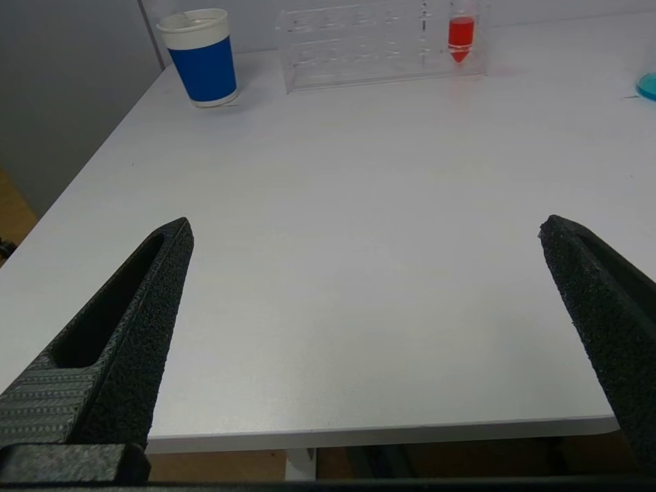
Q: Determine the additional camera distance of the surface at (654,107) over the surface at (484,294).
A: 0.132 m.
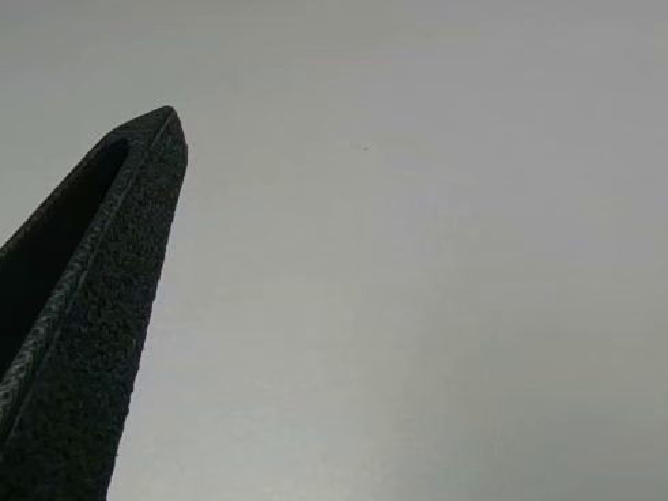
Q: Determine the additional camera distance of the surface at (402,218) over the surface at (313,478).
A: 0.055 m.
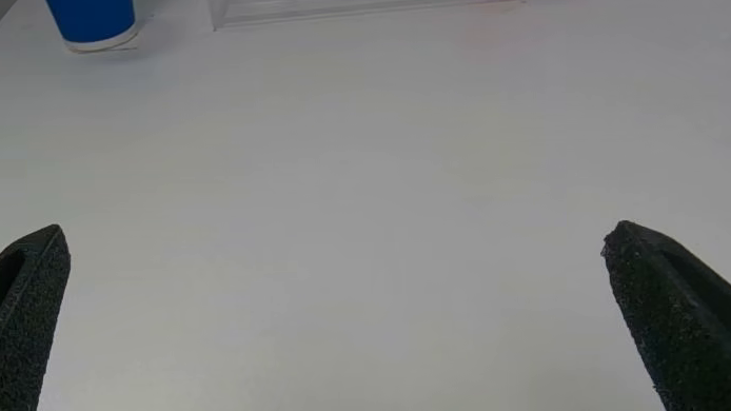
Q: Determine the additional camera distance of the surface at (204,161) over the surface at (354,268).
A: 0.073 m.
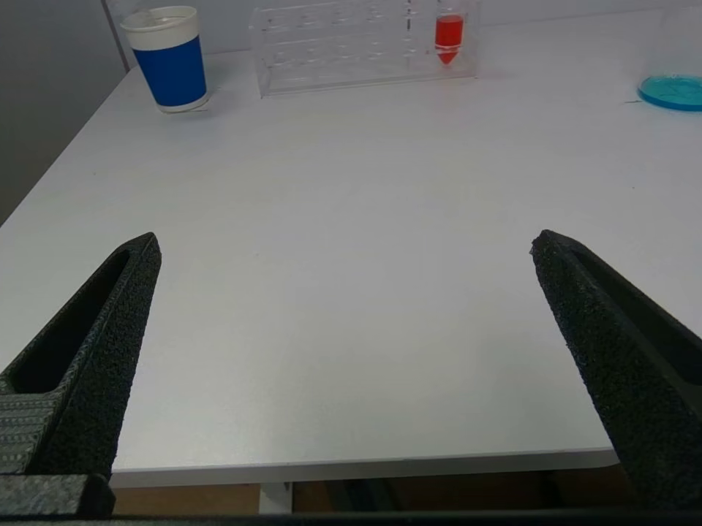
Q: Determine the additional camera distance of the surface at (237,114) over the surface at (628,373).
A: 0.398 m.
